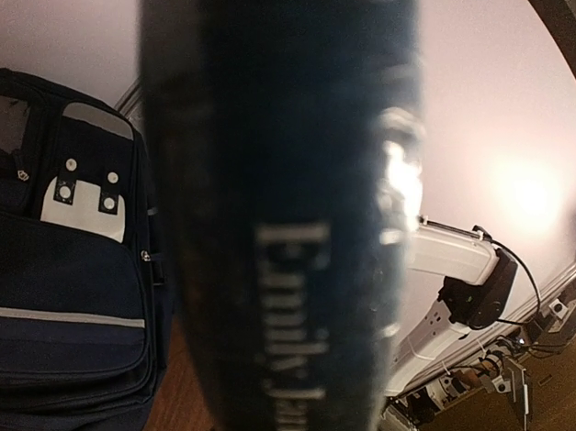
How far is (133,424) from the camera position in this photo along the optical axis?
0.728ft

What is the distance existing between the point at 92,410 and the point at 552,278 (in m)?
0.981

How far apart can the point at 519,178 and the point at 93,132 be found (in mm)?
819

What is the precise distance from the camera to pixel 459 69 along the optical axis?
1.751ft

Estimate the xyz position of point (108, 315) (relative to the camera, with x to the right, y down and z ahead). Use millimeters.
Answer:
(-175, 96, 256)

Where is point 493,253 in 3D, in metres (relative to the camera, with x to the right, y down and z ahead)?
(0.259, 0.046, 0.329)

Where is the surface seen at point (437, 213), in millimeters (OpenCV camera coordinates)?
(324, -7, 617)

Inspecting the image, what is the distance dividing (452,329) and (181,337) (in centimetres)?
39.1

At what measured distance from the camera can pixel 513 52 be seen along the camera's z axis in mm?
504

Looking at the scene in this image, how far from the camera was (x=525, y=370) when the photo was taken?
1.825 ft

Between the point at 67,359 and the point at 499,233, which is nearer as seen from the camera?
the point at 67,359

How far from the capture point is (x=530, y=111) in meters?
0.530

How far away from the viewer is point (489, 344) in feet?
2.213

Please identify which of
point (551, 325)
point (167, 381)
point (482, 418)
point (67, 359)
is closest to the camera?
point (67, 359)

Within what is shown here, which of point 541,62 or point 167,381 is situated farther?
point 541,62

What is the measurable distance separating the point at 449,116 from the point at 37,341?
0.730 m

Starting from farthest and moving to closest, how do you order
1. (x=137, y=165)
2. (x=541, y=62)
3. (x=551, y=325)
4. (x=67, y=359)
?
(x=551, y=325) → (x=541, y=62) → (x=137, y=165) → (x=67, y=359)

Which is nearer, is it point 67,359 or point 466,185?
point 67,359

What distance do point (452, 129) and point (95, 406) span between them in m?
0.717

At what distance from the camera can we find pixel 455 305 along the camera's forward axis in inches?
15.22

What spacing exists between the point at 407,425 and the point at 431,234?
83.4cm

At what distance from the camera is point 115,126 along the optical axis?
0.380 m

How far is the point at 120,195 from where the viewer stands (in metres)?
0.353
